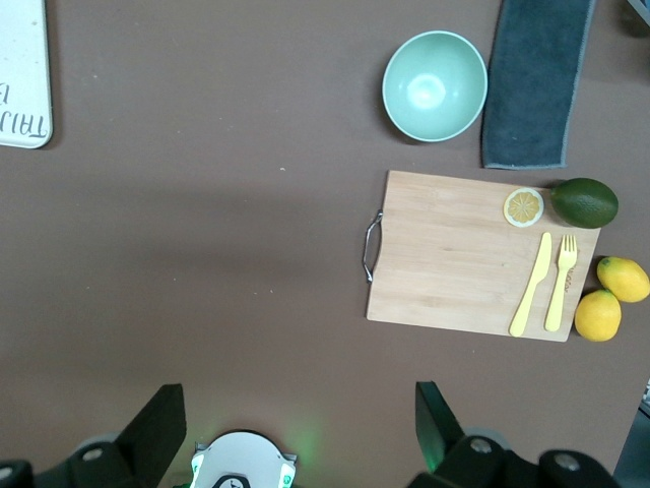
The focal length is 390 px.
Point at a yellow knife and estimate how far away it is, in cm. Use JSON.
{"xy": [540, 269], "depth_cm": 60.0}
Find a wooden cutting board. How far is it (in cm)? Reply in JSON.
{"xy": [454, 264], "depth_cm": 60.2}
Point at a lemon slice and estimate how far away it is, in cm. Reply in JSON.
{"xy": [524, 203], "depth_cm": 57.4}
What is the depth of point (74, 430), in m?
0.702
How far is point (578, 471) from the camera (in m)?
0.091
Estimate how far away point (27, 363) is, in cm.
66.8
